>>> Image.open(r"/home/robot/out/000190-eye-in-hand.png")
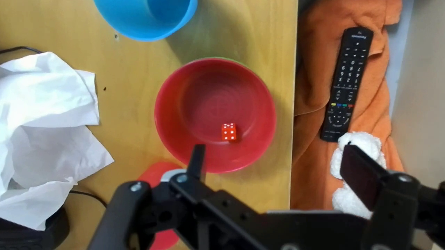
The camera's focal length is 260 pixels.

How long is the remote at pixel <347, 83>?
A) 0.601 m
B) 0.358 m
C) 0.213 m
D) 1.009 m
C)

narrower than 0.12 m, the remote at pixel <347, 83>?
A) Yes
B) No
A)

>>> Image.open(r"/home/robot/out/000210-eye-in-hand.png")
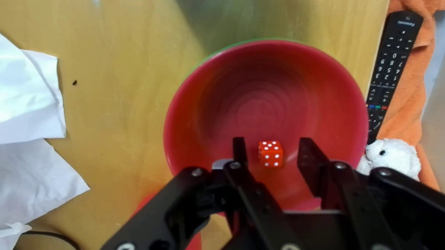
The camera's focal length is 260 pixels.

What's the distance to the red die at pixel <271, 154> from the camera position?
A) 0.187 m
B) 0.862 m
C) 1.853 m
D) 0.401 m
A)

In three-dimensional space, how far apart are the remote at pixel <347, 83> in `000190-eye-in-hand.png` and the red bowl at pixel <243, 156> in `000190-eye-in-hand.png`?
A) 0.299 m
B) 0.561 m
A)

